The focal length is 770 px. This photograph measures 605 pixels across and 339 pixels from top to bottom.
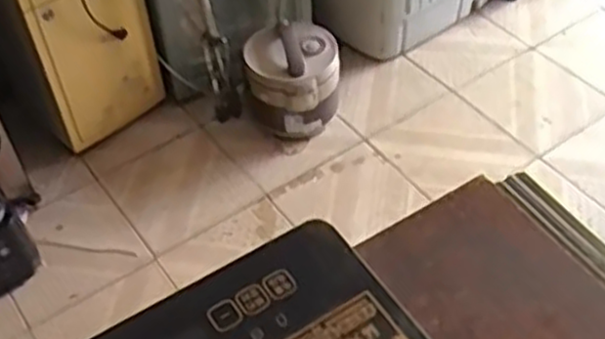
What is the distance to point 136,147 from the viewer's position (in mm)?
1767

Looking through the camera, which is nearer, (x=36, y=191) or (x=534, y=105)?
(x=36, y=191)

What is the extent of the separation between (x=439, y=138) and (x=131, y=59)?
0.75 metres

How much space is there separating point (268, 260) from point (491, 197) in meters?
0.25

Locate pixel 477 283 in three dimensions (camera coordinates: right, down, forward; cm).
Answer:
(15.6, 10.2, 68.6)

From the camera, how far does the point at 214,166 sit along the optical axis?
177.7 centimetres

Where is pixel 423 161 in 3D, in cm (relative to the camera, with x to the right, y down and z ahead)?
(28.8, -1.9, 182.2)

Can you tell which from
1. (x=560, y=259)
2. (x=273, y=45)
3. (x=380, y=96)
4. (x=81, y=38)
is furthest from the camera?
(x=380, y=96)

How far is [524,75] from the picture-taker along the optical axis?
6.560 ft

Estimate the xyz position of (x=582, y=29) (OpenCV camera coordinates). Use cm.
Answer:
(76.8, -38.4, 211.1)

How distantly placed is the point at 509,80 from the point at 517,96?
0.05 meters

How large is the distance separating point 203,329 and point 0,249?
1.02 meters

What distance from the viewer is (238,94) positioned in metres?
1.81

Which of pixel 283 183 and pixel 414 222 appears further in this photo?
pixel 283 183

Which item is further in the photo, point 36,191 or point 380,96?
point 380,96

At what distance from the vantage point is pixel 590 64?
2.04 metres

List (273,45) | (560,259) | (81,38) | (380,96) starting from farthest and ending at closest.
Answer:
(380,96), (273,45), (81,38), (560,259)

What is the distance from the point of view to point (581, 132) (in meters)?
1.87

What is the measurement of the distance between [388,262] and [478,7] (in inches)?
60.22

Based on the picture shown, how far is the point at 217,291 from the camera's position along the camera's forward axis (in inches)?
23.49

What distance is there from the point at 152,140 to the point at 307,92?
1.253 ft

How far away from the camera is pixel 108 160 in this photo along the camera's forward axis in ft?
5.70

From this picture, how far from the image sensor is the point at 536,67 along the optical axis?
201.4cm
